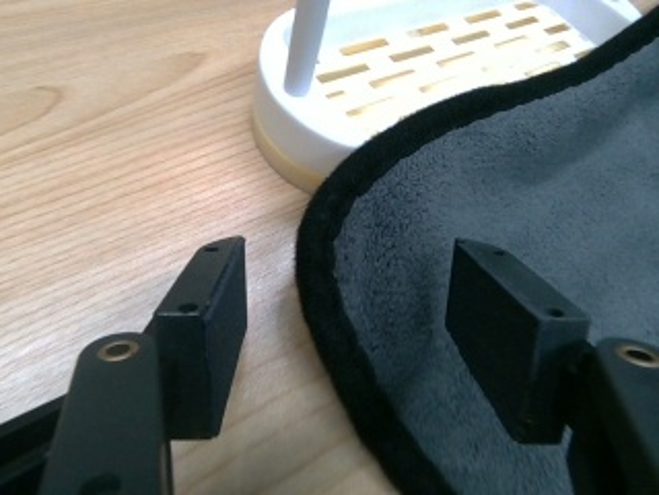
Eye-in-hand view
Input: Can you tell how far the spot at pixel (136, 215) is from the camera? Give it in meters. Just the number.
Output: 0.12
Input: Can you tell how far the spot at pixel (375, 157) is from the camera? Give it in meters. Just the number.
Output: 0.12
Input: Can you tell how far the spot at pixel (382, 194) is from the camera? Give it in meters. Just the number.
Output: 0.12
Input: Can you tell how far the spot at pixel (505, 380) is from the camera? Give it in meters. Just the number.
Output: 0.08
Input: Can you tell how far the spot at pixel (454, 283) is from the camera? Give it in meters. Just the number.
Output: 0.10
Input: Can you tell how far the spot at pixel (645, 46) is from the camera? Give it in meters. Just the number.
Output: 0.18
